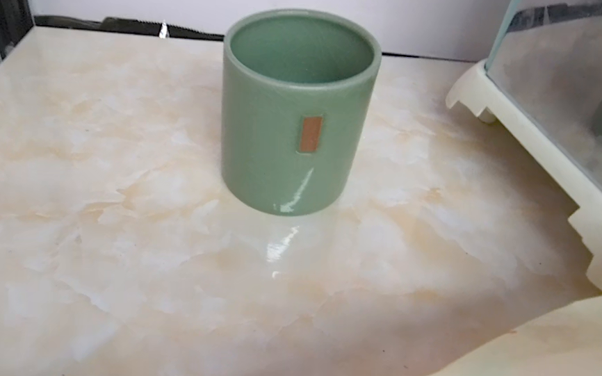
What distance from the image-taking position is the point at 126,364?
19.1 centimetres

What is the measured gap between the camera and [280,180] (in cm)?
25.5

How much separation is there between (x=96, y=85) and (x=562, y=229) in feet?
1.031

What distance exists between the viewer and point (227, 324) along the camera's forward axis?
214 millimetres

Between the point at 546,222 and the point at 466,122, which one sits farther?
the point at 466,122

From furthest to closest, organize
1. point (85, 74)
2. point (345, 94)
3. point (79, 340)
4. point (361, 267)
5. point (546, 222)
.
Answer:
point (85, 74) → point (546, 222) → point (361, 267) → point (345, 94) → point (79, 340)

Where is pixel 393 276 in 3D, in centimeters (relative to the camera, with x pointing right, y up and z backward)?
(4.4, -4.3, -25.2)

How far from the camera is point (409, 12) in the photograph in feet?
1.464

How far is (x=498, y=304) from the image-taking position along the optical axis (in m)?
0.250

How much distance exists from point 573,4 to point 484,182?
0.095 m

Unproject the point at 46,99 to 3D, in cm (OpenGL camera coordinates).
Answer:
(-18.7, 6.2, -31.7)

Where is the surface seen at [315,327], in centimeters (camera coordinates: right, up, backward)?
(0.5, -6.2, -22.3)

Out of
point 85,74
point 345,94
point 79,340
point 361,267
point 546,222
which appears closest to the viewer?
point 79,340

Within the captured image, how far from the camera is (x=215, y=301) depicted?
0.222 metres

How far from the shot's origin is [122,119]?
0.313 metres

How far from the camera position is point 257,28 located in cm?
26.7

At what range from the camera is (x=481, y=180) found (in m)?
0.317

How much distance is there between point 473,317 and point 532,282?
4.1 centimetres

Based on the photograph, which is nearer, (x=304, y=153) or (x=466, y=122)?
(x=304, y=153)

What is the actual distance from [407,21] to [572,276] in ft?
0.845

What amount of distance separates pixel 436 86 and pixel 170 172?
220 mm

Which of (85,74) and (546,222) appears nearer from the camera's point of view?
(546,222)

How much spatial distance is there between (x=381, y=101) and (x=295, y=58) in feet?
0.349
